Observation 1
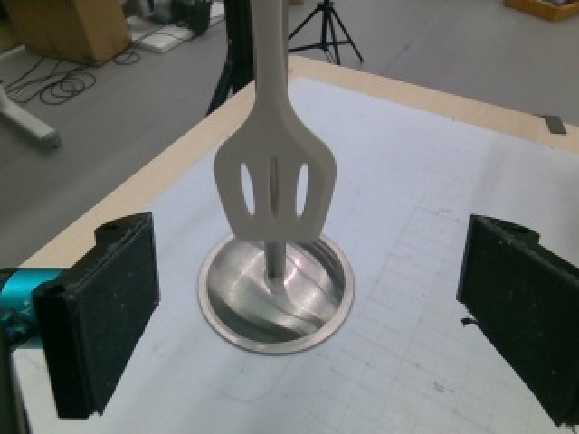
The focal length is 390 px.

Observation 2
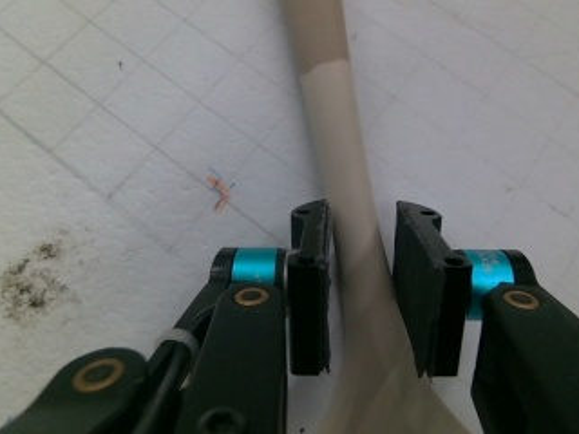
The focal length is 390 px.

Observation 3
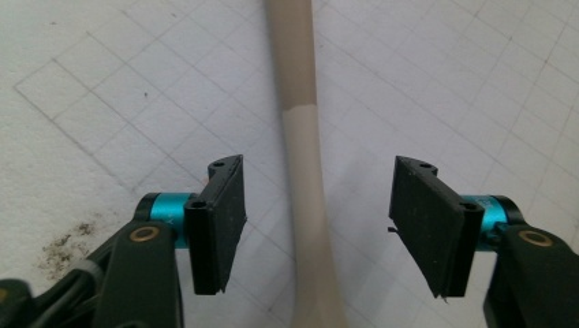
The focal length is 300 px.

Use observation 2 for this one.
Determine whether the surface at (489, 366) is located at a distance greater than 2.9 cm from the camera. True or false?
True
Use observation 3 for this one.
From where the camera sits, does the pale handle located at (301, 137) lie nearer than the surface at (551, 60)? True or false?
True
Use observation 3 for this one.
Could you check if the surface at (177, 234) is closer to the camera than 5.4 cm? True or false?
False
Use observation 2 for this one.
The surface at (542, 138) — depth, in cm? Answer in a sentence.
The depth is 11.8 cm.
